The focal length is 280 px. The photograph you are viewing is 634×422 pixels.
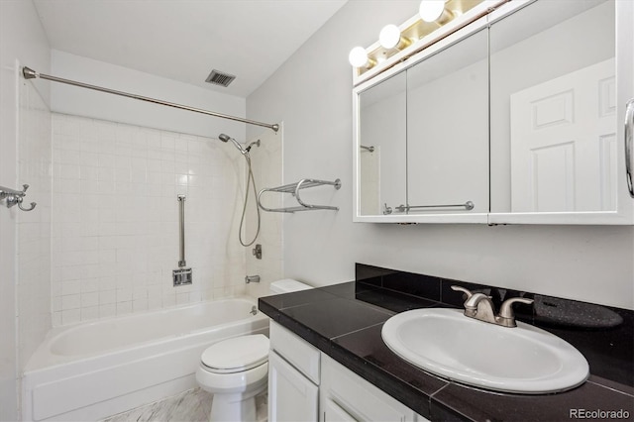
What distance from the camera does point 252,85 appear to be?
2688 mm

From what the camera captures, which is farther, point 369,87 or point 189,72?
point 189,72

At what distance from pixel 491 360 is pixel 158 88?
2.99 metres

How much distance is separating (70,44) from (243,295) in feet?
8.15

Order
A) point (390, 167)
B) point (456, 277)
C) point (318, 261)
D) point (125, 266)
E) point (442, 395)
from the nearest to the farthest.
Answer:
1. point (442, 395)
2. point (456, 277)
3. point (390, 167)
4. point (318, 261)
5. point (125, 266)

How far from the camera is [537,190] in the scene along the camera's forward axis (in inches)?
33.6

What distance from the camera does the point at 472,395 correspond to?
549 mm

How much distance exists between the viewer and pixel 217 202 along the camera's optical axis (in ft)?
9.26

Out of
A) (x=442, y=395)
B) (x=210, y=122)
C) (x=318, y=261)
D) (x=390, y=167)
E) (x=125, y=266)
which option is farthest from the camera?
(x=210, y=122)

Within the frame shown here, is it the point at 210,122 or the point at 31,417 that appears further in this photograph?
the point at 210,122

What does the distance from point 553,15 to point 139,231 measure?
9.33 ft

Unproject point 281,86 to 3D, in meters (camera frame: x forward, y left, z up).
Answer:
(2.34, 0.29, 1.04)

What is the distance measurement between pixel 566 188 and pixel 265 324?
2.01 metres

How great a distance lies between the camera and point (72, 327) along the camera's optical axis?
2080 millimetres

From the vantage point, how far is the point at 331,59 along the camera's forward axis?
1782 mm

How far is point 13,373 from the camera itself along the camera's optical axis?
1342mm

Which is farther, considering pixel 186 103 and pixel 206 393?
pixel 186 103

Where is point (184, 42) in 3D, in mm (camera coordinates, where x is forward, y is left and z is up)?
(2027, 956, 1221)

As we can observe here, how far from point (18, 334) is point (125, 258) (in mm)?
970

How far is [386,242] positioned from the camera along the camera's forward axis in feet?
4.58

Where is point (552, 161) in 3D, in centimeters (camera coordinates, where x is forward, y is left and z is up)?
(83, -70, 14)

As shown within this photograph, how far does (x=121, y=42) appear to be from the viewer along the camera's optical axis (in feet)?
6.63

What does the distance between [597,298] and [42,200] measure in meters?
2.84
